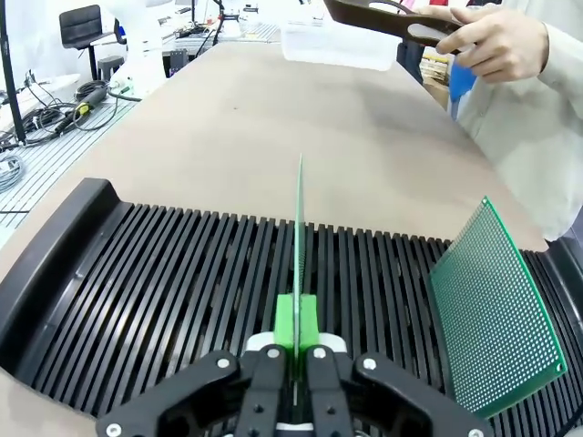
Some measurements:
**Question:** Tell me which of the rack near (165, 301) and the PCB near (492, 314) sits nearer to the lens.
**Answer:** PCB

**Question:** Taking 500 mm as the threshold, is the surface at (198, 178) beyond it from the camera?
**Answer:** No.

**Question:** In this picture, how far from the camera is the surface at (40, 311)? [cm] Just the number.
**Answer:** 16.5

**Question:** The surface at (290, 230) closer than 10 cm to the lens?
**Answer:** No.

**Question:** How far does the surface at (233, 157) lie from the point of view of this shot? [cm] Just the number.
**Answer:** 37.4

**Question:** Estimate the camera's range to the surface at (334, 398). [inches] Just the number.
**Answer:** 3.3

